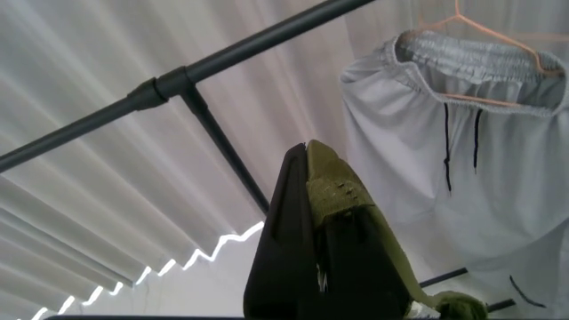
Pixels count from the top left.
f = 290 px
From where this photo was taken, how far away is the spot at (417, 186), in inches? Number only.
25
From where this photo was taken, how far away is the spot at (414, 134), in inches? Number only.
22
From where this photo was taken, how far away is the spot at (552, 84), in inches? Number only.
14
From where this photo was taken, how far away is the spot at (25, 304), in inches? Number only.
65
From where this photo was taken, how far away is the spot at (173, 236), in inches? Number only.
59
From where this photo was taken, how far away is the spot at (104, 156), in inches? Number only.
44
